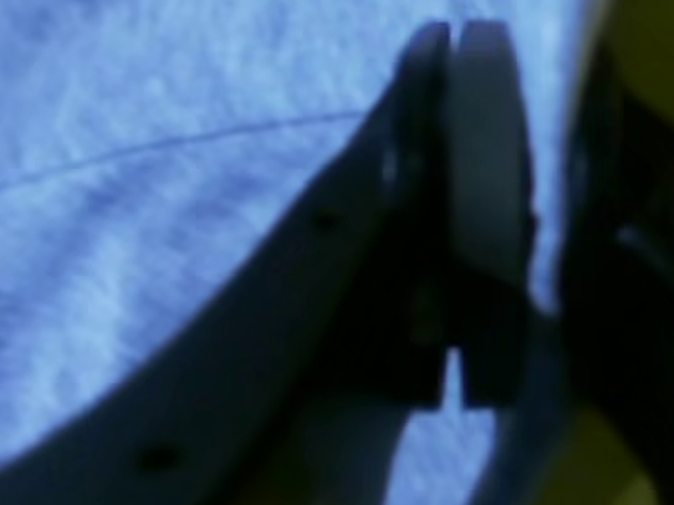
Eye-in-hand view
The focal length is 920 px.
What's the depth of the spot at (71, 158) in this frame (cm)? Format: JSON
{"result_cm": 17.9}
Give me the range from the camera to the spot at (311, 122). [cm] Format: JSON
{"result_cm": 14.1}
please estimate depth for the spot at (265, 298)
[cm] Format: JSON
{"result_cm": 7.9}
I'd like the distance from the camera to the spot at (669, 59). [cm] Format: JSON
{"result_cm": 9.8}
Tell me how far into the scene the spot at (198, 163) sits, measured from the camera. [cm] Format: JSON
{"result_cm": 15.7}
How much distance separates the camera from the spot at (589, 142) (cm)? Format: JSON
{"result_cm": 9.3}
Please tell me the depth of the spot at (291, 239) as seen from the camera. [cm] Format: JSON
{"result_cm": 8.6}
